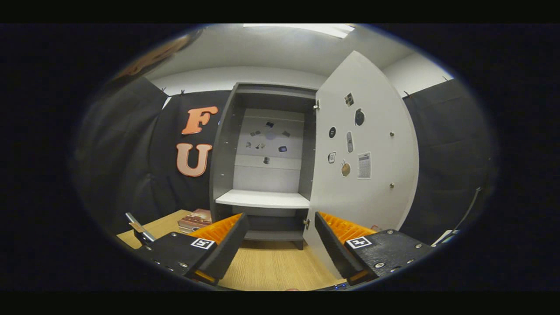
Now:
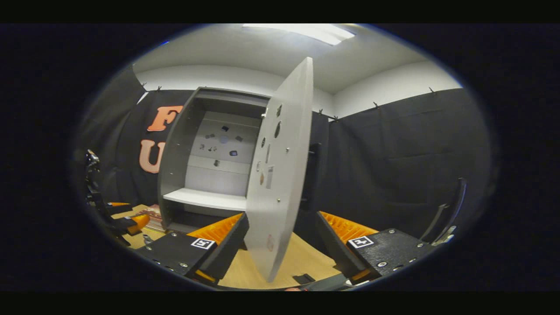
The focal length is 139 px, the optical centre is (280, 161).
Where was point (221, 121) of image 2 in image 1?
[264, 118]
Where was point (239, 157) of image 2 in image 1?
[290, 153]
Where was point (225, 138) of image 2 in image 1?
[272, 135]
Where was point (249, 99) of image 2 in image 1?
[295, 92]
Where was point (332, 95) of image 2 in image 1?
hidden
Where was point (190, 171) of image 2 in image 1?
[238, 171]
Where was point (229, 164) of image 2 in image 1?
[280, 161]
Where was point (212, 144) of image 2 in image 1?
[259, 141]
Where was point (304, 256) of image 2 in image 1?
hidden
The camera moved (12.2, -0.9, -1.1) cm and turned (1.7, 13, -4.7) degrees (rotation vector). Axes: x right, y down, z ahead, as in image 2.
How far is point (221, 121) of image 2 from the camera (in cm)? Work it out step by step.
Match in image 1: (264, 118)
Lens distortion: too large to triangulate
Depth by eye ≈ 79.8 cm
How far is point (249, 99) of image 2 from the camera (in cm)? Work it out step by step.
Match in image 1: (295, 92)
Lens distortion: too large to triangulate
Depth by eye ≈ 61.7 cm
